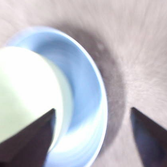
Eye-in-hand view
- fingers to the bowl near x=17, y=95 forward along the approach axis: 5 inches
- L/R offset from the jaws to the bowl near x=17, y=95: left: 4 inches
